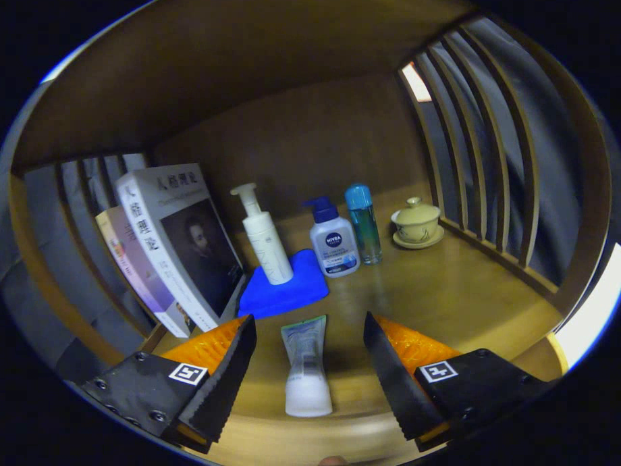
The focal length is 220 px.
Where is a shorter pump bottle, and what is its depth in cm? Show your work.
Position in the image: (333, 238)
Edge pixels: (311, 242), (353, 230)
Span in pixels = sqrt((353 - 311)**2 + (242 - 230)**2) = 44 px
Real span ~ 6.2 cm
Depth = focal length * real span / span in pixels = 220 * 6.2 / 44 = 31.0 cm
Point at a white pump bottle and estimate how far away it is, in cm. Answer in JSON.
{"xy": [258, 223], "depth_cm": 30.7}
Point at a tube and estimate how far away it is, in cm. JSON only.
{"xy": [300, 348], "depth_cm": 18.8}
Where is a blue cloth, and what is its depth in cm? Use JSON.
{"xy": [267, 299], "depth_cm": 28.2}
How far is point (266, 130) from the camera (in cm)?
34.9
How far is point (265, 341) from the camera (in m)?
0.232
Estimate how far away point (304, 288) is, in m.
0.284
